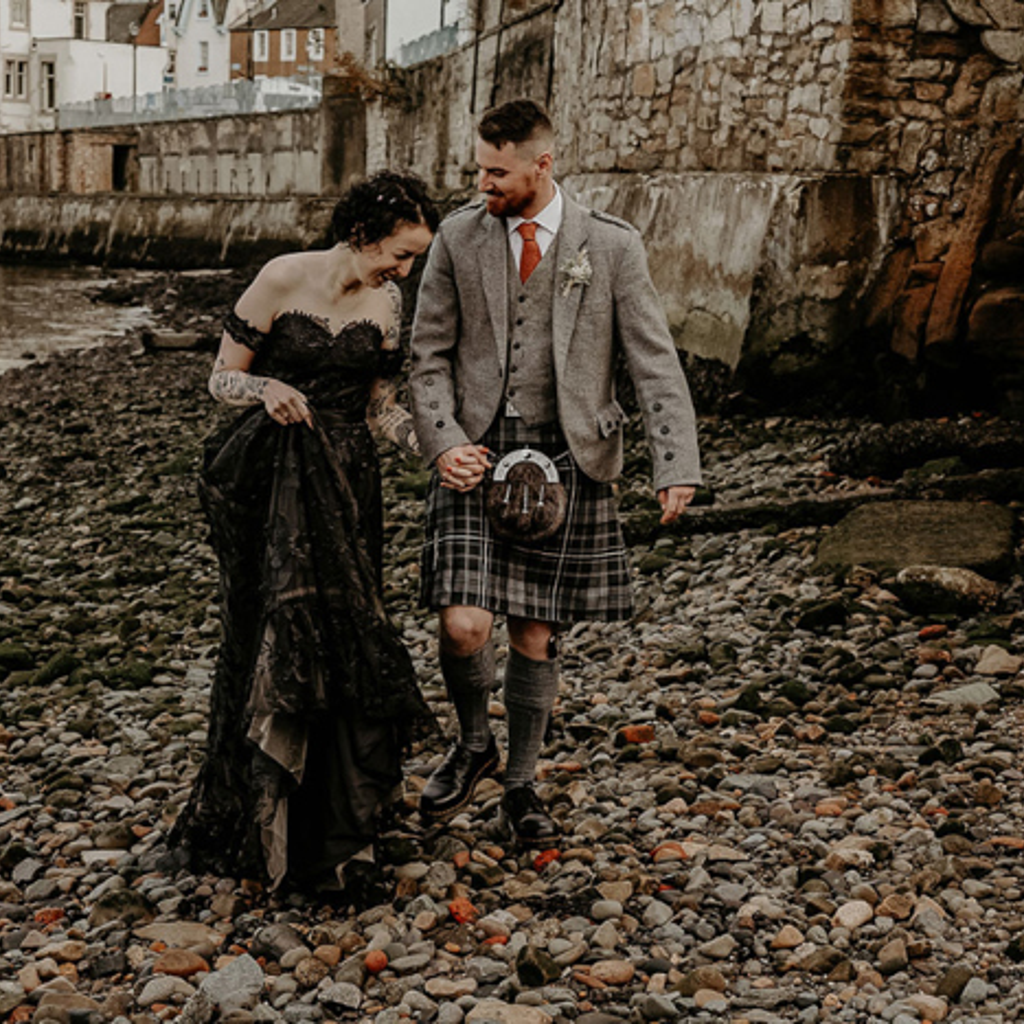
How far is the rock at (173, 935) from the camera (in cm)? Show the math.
Edge pixels: (134, 929), (223, 940)
Real size ≈ 22.5 cm
Apparent size = √((223 - 134)² + (940 - 929)²) = 90 px
Focal length ≈ 1610 px
Depth = focal length × real size / apparent size = 1610 × 22.5 / 90 = 402.5 cm
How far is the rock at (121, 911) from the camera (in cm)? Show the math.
Edge pixels: (88, 917), (154, 911)
Real size ≈ 17.3 cm
Apparent size = √((154 - 88)² + (917 - 911)²) = 66 px
Depth = focal length × real size / apparent size = 1610 × 17.3 / 66 = 422.0 cm
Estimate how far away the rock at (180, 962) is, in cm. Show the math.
Edge pixels: (154, 960), (209, 968)
Real size ≈ 13.4 cm
Apparent size = √((209 - 154)² + (968 - 960)²) = 56 px
Depth = focal length × real size / apparent size = 1610 × 13.4 / 56 = 385.2 cm
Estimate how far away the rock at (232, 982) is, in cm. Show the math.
Edge pixels: (210, 1001), (261, 968)
Real size ≈ 14.3 cm
Apparent size = √((261 - 210)² + (1001 - 968)²) = 61 px
Depth = focal length × real size / apparent size = 1610 × 14.3 / 61 = 377.4 cm
